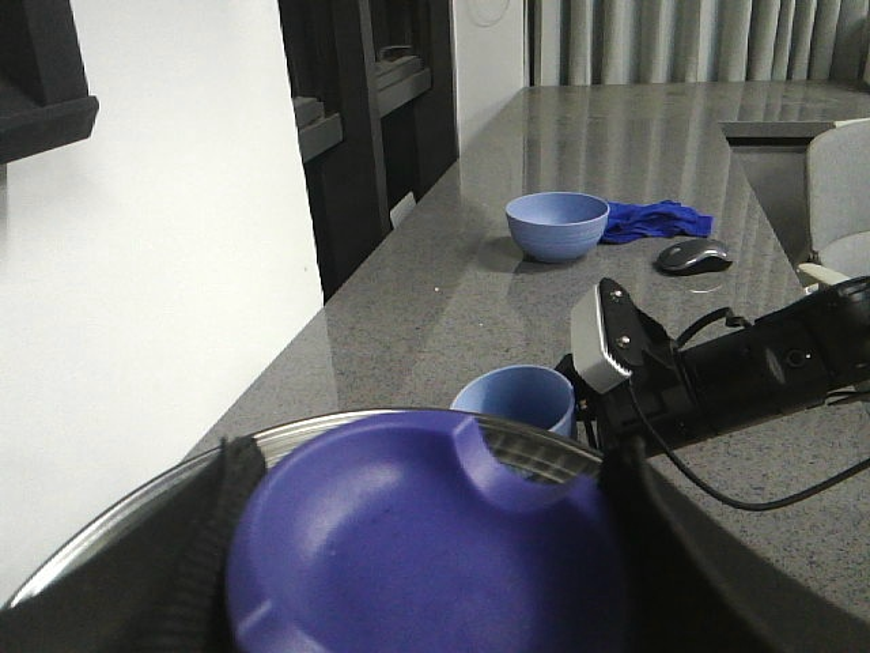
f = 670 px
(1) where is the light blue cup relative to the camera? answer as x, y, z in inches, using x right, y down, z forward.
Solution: (2.1, 2.9, 19.1)
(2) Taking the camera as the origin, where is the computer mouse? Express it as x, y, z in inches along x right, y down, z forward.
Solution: (13.1, -2.3, 34.5)
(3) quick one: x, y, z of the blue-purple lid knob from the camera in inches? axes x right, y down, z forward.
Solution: (-0.1, 1.3, 3.6)
